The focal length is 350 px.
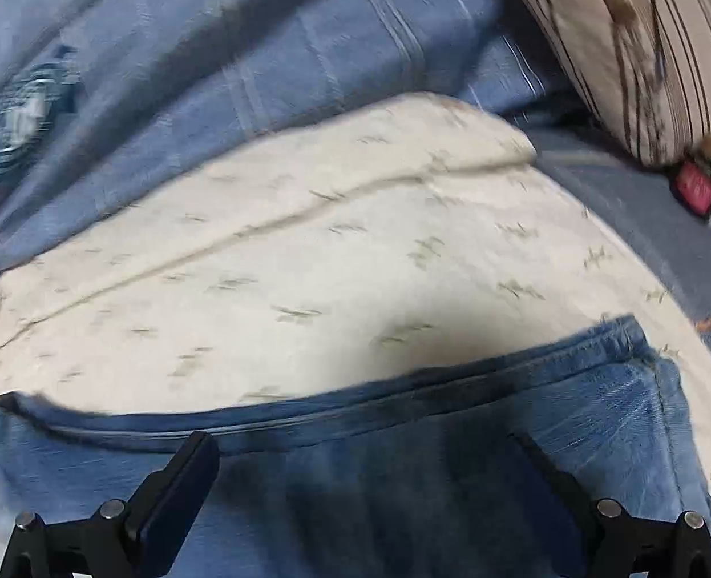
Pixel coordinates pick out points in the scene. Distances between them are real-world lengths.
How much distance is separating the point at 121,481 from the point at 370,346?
11.8cm

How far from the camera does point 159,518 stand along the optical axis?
5.9cm

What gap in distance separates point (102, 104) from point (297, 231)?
0.250 meters

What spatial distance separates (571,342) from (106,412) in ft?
0.698

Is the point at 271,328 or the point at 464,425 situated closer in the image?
the point at 464,425

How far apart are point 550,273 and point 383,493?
120 millimetres

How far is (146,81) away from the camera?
23.3 centimetres

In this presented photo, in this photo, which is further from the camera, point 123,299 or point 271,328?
point 123,299

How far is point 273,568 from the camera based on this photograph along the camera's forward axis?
3.28 inches

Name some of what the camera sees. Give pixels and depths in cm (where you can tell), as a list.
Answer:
- blue plaid cover [245,58]: 25.5 cm
- striped pillow [662,41]
- cream leaf-print blanket [302,264]: 16.8 cm

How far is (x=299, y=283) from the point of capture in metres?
0.161

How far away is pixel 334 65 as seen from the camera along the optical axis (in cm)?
26.5

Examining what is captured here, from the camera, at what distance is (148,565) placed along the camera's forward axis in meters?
0.048

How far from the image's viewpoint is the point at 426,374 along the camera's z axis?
118mm

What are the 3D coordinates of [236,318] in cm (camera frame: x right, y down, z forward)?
(-5.5, 1.3, 15.6)

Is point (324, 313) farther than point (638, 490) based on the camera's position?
Yes

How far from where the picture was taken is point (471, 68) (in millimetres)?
301

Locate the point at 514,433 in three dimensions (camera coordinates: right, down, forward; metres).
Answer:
(0.053, 0.047, 0.101)
